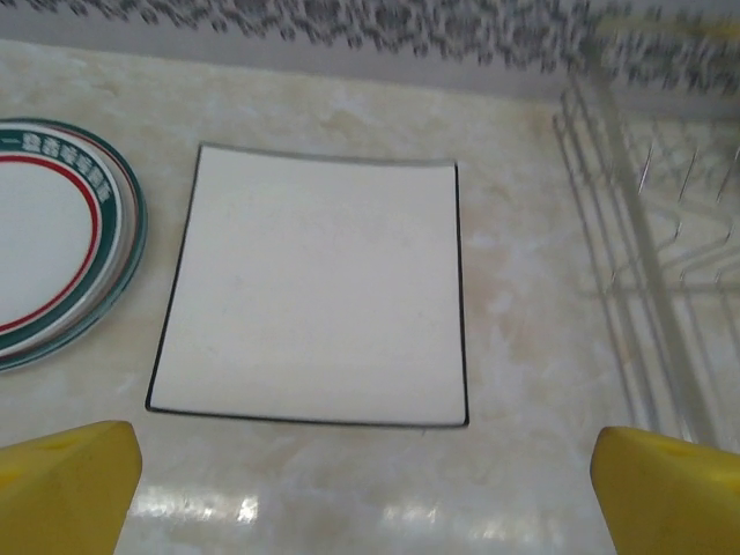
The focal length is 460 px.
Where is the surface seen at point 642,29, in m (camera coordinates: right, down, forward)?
(0.235, -0.211, 0.377)

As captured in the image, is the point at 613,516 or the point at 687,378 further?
the point at 687,378

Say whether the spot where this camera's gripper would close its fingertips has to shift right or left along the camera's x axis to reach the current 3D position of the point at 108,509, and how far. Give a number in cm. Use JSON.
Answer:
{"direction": "left", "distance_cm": 4.9}

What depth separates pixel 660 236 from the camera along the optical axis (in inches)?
16.02

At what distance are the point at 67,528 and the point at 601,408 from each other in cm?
35.8

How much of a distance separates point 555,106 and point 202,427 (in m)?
0.432

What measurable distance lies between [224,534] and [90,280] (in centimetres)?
18.9

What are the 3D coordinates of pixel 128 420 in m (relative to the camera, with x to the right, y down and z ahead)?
(-0.159, 0.095, 0.308)

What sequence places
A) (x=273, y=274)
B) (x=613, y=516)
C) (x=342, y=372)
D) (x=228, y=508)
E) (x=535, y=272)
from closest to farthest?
(x=613, y=516)
(x=228, y=508)
(x=342, y=372)
(x=273, y=274)
(x=535, y=272)

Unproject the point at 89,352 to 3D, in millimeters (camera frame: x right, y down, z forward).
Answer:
(-195, 51, 323)

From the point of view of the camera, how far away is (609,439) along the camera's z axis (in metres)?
0.089

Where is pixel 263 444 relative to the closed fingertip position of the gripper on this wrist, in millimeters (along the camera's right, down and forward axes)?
(-69, 77, 217)

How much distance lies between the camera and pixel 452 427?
326mm

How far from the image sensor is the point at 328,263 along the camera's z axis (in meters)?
0.366

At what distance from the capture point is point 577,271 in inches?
15.14

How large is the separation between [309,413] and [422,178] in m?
0.222

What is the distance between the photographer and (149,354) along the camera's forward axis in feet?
1.070

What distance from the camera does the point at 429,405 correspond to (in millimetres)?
331

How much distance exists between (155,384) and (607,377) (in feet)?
1.109

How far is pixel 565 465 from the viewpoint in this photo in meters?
0.324

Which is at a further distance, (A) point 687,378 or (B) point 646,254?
(B) point 646,254

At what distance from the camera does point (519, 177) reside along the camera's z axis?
1.363 ft

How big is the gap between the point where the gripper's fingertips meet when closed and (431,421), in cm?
24.8

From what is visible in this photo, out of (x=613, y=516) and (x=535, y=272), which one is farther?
(x=535, y=272)

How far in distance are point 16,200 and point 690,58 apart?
56.9 centimetres

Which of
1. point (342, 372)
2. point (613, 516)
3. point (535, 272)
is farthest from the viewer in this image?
point (535, 272)

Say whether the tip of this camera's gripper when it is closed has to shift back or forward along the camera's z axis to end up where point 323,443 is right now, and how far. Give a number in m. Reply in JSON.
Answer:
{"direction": "forward", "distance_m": 0.221}
